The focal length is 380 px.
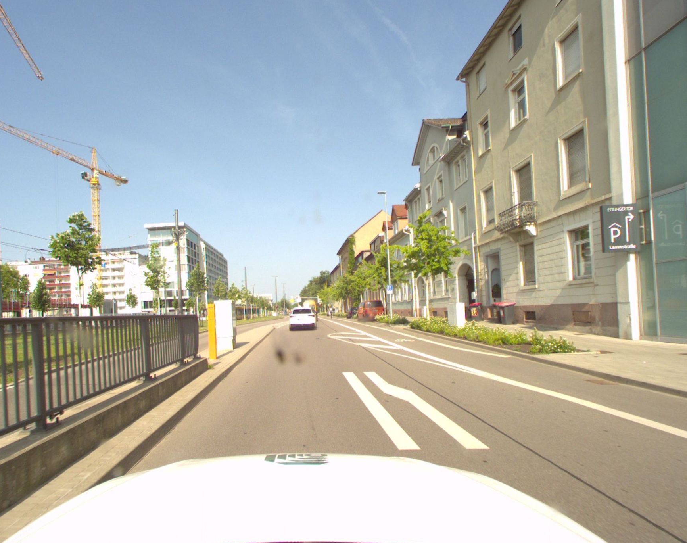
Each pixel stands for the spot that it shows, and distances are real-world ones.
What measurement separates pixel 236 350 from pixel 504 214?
14.9m

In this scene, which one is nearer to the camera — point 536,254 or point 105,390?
point 105,390

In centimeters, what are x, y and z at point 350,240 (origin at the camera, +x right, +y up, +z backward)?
(77, 568, -7587)

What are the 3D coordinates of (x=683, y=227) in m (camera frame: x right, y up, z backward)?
(9.67, 1.18, -12.84)

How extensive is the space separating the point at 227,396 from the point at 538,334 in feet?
46.5

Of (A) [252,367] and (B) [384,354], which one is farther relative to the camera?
(B) [384,354]

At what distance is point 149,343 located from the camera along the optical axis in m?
5.59

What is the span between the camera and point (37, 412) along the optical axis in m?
2.94

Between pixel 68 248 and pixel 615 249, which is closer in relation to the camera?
pixel 615 249

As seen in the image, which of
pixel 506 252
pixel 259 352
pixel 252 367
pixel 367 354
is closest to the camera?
pixel 252 367

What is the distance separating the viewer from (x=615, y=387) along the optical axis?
25.9ft

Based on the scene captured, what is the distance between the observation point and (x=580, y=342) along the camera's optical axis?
46.5 ft

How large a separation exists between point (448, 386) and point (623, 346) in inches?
325

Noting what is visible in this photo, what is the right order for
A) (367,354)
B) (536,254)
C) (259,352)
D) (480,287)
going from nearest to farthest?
(367,354)
(259,352)
(536,254)
(480,287)

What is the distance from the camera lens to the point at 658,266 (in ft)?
44.3

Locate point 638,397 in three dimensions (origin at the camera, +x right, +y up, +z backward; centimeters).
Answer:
(482, -211, -700)

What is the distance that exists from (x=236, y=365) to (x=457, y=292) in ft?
68.7

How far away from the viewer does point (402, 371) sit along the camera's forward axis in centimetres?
946

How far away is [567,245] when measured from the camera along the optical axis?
17.2 metres

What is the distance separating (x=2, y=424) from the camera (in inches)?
100

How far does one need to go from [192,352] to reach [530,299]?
55.2ft

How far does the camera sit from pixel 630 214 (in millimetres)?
13869

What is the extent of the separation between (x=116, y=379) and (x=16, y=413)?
1.81 metres
